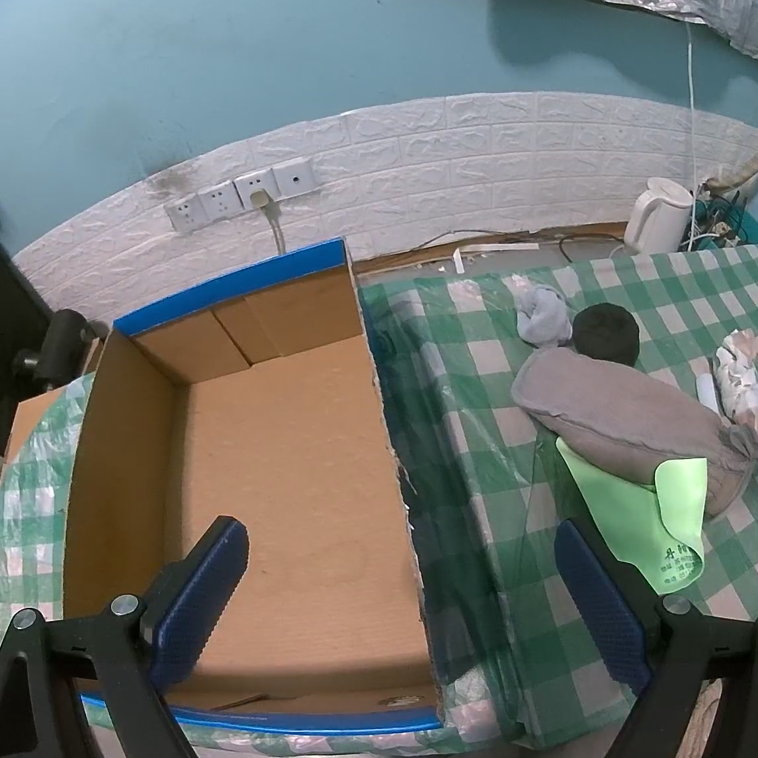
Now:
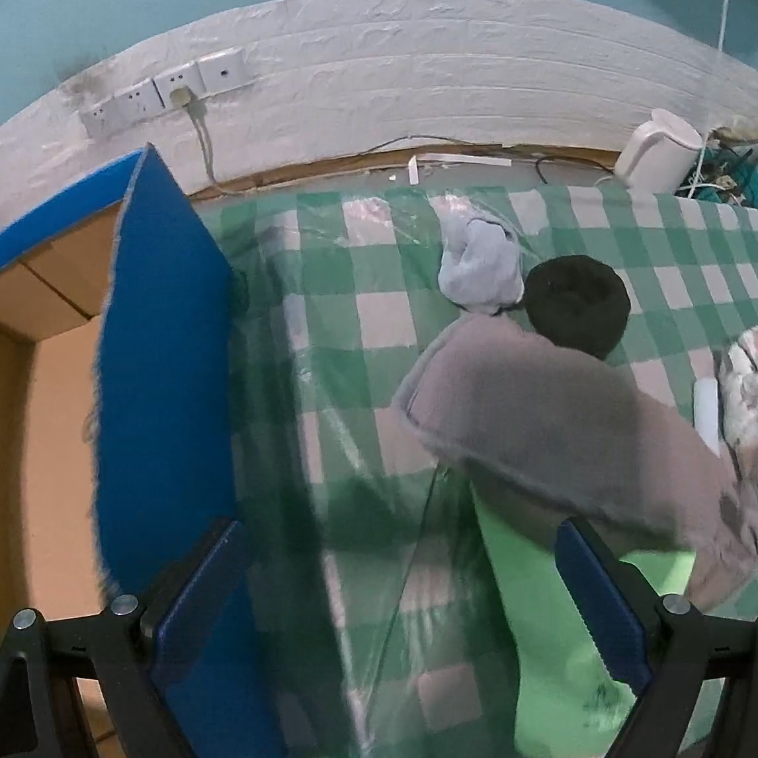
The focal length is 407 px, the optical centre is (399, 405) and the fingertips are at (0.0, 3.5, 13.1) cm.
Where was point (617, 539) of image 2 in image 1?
[656, 458]
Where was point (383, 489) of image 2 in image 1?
[506, 454]
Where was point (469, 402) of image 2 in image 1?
[557, 390]
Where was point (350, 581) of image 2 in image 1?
[493, 513]
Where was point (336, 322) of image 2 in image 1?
[459, 359]
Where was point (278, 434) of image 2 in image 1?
[430, 429]
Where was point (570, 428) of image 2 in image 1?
[618, 401]
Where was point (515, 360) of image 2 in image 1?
[578, 367]
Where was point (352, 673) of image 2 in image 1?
[501, 579]
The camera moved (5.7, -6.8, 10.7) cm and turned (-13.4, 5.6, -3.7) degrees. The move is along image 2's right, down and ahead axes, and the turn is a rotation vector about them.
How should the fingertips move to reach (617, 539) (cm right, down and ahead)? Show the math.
In image 1: (656, 458)
Lens distortion: significant, but it mostly cancels in the depth
Corrected for the turn = (656, 458) rotated by (13.4, -5.6, 3.7) degrees = (601, 376)
Shift in y = 376 - 539 = -163 px
Pixels from centre = 376 - 405 = -29 px
Depth = (focal length * move down - pixels from centre * move ahead) / shift = (407 * (-6.8) - (-29) * 10.7) / (-163) = (-2767.6 - (-310.3)) / (-163) = -2457.3 / (-163) = 15.1 cm
Right of the camera: about 9.5 cm
Down from the camera: about 5.8 cm
From the fingertips = (right, down, depth) - fingertips = (9.5, 5.8, 15.1) - (0.0, 3.5, 13.1) = (9.5, 2.3, 2.0) cm
Between the fingers? no
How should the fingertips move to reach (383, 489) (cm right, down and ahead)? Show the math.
In image 1: (506, 454)
Lens distortion: small
Corrected for the turn = (506, 454) rotated by (13.4, -5.6, 3.7) degrees = (464, 364)
Shift in y = 364 - 489 = -125 px
Pixels from centre = 364 - 405 = -41 px
Depth = (focal length * move down - pixels from centre * move ahead) / shift = (407 * (-6.8) - (-41) * 10.7) / (-125) = (-2767.6 - (-438.7)) / (-125) = -2328.9 / (-125) = 18.6 cm
Right of the camera = (x - centre x) * depth / focal length = (383 - 399) * 18.6 / 407 = -0.7 cm
Down from the camera = (y - centre y) * depth / focal length = (489 - 405) * 18.6 / 407 = 3.8 cm
From the fingertips = (right, down, depth) - fingertips = (-0.7, 3.8, 18.6) - (0.0, 3.5, 13.1) = (-0.7, 0.3, 5.5) cm
Between the fingers? no
